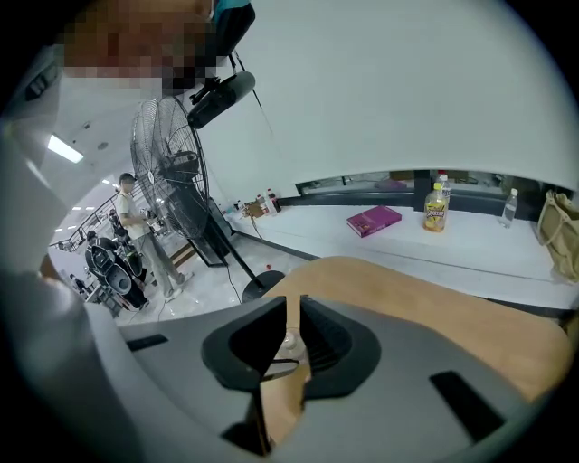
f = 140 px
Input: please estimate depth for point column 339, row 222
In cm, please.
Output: That's 80.8 cm.
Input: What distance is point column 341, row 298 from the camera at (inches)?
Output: Estimated at 13.9 in.
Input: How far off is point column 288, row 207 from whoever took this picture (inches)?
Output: Depth: 52.7 in.
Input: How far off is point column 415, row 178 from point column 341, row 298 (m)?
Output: My estimate is 0.678 m.
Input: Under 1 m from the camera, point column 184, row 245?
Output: No.
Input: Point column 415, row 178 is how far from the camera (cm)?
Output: Looks like 52.1 cm.
